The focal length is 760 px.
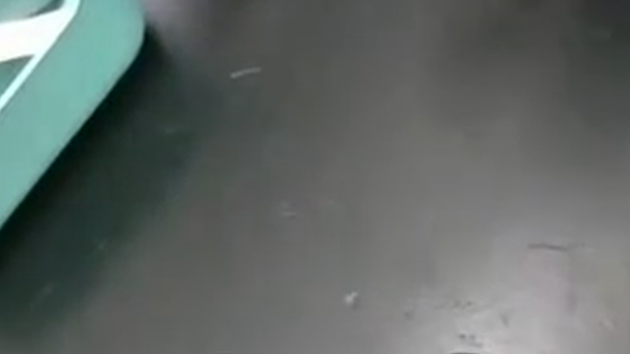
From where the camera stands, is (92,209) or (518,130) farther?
(92,209)

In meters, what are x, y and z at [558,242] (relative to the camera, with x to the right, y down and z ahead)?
(0.075, 0.021, 0.240)

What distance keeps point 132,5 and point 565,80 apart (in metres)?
0.173

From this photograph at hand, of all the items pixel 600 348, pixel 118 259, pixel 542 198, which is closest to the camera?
pixel 600 348

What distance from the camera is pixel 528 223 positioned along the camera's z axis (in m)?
0.246

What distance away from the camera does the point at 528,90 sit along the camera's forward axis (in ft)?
0.880

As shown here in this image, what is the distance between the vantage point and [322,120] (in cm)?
29.2

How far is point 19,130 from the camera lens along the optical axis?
0.292 meters

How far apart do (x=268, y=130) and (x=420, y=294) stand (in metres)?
0.093

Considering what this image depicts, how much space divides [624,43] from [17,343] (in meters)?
0.250

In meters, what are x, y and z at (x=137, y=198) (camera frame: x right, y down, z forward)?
(-0.073, 0.009, 0.306)

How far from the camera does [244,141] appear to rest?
300 mm

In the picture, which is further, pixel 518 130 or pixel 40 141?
pixel 40 141

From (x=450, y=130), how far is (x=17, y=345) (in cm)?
18.7

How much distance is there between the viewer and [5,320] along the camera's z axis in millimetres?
300

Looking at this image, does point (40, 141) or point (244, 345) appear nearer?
point (244, 345)

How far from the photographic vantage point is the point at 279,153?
11.49 inches

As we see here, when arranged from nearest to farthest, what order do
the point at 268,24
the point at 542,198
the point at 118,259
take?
the point at 542,198 → the point at 118,259 → the point at 268,24

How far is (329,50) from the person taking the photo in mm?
307

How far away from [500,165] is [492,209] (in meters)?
0.017

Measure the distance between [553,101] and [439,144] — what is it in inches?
1.57

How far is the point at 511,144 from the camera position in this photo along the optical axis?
26.1 centimetres

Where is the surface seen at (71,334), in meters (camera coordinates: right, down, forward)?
(-0.095, 0.061, 0.286)
